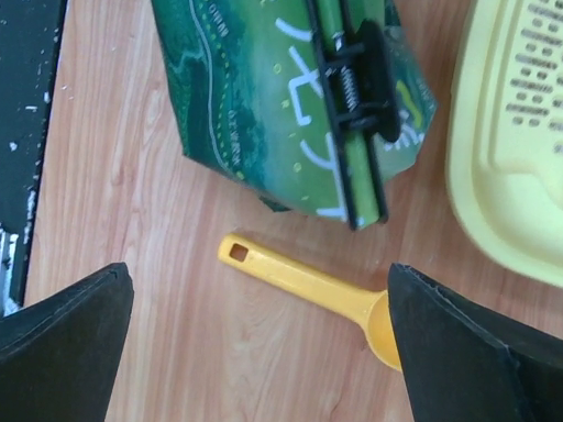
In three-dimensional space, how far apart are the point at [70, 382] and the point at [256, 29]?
Around 6.2 inches.
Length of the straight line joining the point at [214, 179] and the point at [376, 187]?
Around 8.0 inches.
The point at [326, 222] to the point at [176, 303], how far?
Around 5.1 inches.
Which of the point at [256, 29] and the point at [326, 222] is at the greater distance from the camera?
The point at [326, 222].
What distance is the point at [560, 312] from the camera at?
Around 14.3 inches.
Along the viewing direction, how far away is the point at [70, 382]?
Around 4.0 inches.
